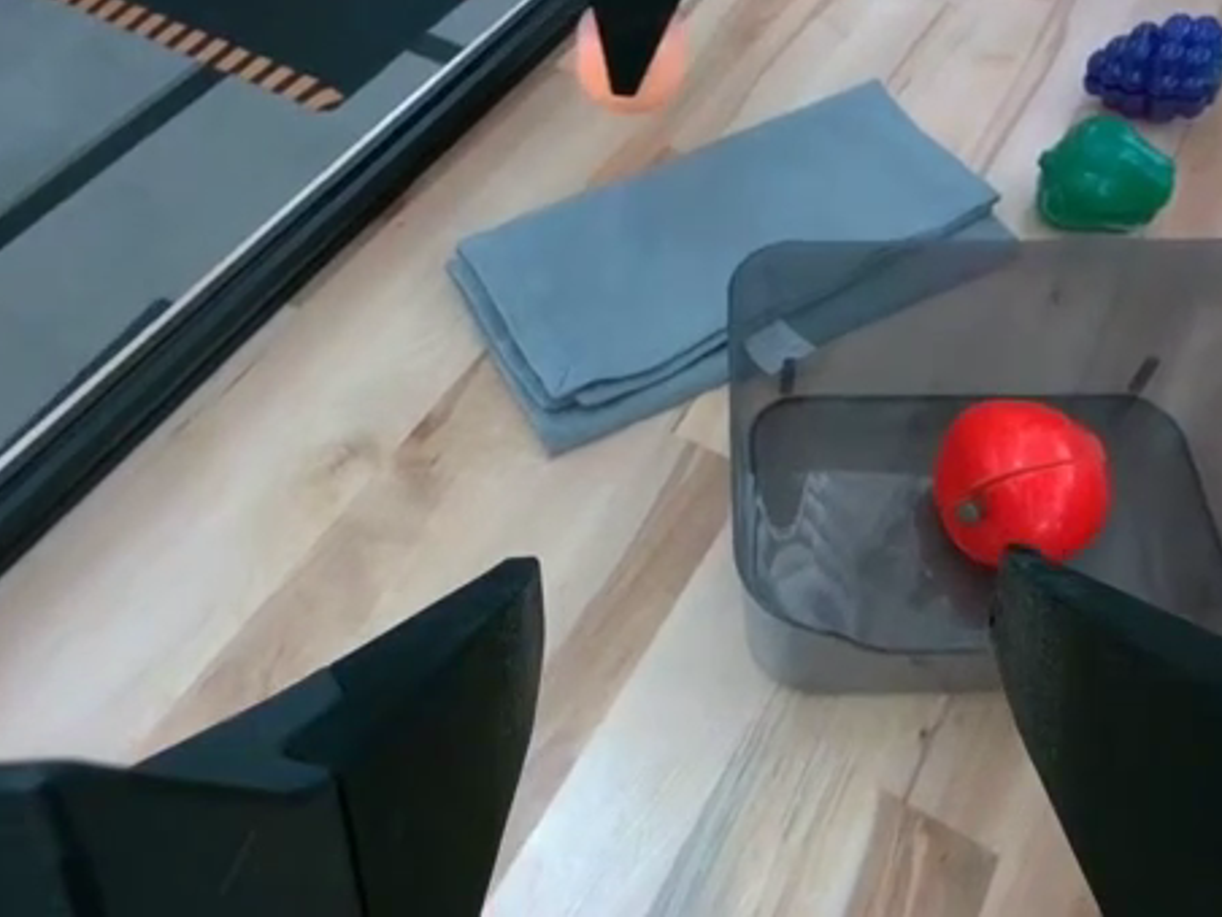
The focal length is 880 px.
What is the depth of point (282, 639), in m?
0.313
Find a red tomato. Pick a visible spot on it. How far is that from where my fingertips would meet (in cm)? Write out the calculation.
Where the fingertips would meet: at (762, 592), depth ~ 11.0 cm
Red tomato: at (1017, 480), depth ~ 28.7 cm
Ahead = object depth - fingertip depth = 28.7 - 11.0 = 17.7 cm
Right of the fingertips ~ 10.0 cm
Down from the fingertips ~ -0.6 cm
Total distance = sqrt(ahead**2 + right**2 + down**2) = sqrt(17.7**2 + 10.0**2 + (-0.6)**2) = 20.3 cm
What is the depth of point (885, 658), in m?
0.252
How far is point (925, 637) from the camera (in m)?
0.310
